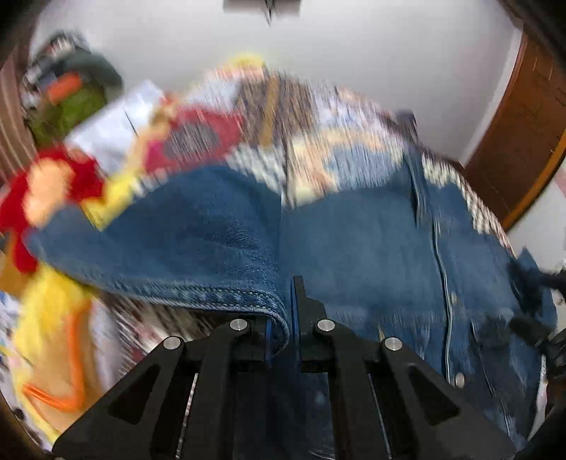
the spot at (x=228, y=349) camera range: 6.1 cm.
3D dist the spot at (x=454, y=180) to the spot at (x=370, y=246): 37.8 cm.
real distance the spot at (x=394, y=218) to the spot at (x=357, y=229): 5.5 cm.
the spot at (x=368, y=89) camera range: 117.1 cm.
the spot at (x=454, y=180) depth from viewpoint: 38.7 cm.
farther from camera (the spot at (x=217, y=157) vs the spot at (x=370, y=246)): The spot at (x=217, y=157).
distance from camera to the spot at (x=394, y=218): 23.5 cm.
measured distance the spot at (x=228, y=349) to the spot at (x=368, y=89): 159.1 cm.
